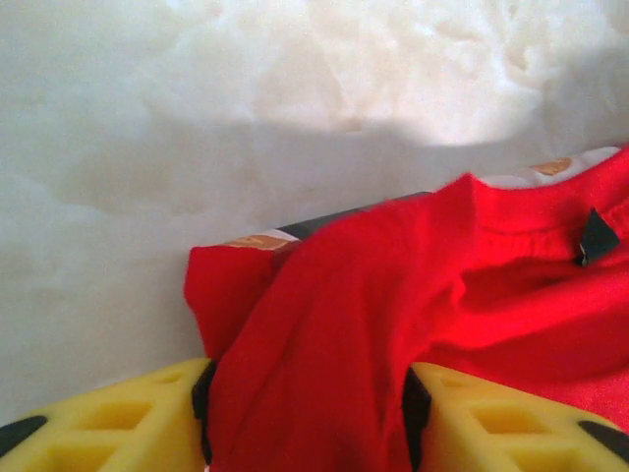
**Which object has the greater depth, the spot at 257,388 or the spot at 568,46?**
Looking at the spot at 257,388 and the spot at 568,46, the one further back is the spot at 568,46.

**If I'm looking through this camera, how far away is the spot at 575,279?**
The spot at 575,279 sits 12.5cm from the camera.

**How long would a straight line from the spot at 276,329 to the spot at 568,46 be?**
A straight line from the spot at 276,329 to the spot at 568,46 would be 18.2cm long.

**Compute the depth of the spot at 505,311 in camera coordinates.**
The image puts the spot at 505,311 at a depth of 11.4cm.

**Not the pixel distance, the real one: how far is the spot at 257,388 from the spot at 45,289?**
The distance of the spot at 257,388 from the spot at 45,289 is about 5.7cm.

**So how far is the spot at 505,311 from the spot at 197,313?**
Between the spot at 505,311 and the spot at 197,313, the distance is 8.8cm.

